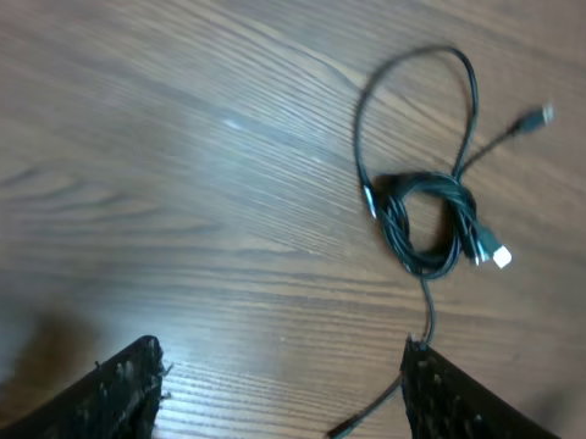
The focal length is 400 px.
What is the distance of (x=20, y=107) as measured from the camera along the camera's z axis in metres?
0.28

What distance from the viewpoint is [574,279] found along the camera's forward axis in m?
0.45

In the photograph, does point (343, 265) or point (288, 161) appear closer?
point (288, 161)

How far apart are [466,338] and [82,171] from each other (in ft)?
1.30

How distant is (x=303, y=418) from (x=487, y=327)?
216mm

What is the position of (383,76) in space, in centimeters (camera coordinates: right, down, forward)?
(8.0, -12.7, 35.1)

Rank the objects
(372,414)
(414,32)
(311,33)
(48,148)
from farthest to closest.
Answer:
(372,414)
(414,32)
(311,33)
(48,148)

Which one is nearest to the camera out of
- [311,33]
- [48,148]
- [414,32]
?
[48,148]

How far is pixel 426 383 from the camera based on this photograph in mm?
83

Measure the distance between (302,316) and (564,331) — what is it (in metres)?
0.32

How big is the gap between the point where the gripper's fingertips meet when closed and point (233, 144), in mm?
252

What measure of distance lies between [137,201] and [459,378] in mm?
285

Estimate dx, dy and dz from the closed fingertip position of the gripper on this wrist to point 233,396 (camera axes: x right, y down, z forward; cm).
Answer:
(-5.1, 12.5, 25.8)

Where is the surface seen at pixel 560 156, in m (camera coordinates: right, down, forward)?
(0.283, -0.066, 0.418)

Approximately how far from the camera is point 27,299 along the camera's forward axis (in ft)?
0.98

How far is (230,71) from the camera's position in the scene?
0.32 m

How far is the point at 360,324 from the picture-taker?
0.38 meters

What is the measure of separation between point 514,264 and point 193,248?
331 mm

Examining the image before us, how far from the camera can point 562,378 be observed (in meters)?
0.46

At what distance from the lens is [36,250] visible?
0.968 feet

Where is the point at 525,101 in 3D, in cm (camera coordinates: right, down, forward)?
(23.3, -11.8, 39.6)

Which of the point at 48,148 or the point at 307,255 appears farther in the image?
the point at 307,255

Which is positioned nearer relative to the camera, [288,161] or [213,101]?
[213,101]

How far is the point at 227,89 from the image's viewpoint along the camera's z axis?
12.48 inches

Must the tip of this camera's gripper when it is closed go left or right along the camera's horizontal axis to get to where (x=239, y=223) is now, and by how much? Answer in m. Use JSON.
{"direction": "left", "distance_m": 0.043}

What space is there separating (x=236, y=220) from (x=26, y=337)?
185 mm

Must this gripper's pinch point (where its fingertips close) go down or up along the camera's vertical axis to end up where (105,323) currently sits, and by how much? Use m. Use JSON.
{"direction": "down", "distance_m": 0.050}
